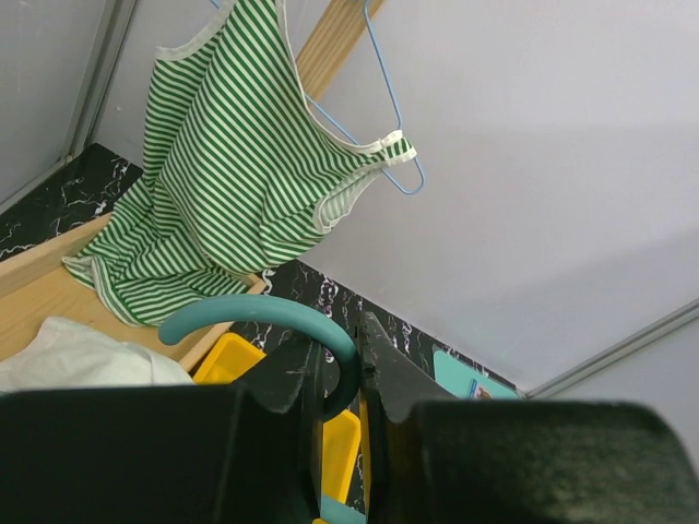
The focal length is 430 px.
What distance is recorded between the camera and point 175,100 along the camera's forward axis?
516mm

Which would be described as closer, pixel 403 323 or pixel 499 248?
pixel 499 248

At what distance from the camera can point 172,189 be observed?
1.802ft

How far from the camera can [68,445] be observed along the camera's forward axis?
3.1cm

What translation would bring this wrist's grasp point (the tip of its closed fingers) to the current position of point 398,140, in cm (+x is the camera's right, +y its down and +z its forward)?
(5.7, -16.6, 34.6)

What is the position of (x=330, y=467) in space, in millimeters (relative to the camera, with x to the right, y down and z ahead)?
(-29, 283, 593)

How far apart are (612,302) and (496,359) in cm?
29.8

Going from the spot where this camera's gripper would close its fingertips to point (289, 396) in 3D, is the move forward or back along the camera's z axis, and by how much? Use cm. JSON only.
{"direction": "back", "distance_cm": 7.3}

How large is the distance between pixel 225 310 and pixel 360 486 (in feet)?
2.035

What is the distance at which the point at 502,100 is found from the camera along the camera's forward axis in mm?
672

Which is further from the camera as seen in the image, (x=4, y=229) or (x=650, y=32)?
(x=650, y=32)

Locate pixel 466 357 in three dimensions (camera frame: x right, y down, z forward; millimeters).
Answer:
(289, 228, 1059)

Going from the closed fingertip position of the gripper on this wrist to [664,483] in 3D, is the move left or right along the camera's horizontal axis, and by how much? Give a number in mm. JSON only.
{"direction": "right", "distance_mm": 25}

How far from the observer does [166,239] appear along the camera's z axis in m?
0.600

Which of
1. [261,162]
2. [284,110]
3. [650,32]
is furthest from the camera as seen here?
[650,32]

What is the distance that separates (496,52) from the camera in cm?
62.8

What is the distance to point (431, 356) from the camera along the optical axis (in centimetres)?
96.8

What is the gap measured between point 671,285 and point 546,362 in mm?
330

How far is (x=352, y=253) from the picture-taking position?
0.884 meters

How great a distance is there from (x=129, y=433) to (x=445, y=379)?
3.174 feet

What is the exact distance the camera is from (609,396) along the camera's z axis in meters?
0.992

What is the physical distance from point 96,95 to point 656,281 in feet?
3.673

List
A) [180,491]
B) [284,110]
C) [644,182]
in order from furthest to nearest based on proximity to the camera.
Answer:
[644,182] > [284,110] > [180,491]

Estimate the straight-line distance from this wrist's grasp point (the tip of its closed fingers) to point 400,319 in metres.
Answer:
0.854

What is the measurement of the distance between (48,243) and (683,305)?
1.188 m

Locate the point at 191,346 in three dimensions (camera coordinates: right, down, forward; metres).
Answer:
(-0.223, 0.113, 0.594)

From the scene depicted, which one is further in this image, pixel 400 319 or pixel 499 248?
pixel 400 319
